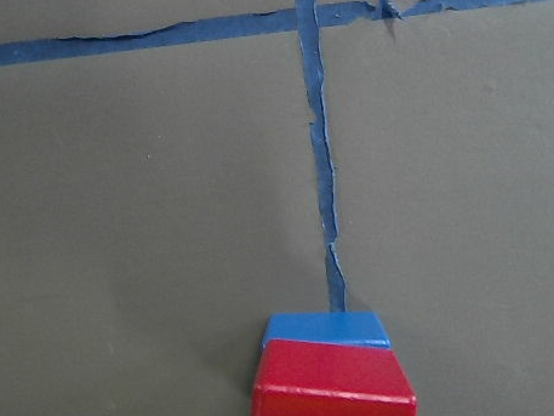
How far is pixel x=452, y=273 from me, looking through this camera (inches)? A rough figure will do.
10
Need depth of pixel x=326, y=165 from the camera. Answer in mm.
263
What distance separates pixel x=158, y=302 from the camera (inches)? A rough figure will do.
11
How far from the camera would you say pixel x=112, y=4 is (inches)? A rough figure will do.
10
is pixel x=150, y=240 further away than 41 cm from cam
nope
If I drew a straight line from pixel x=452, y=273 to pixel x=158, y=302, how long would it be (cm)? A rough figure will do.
14
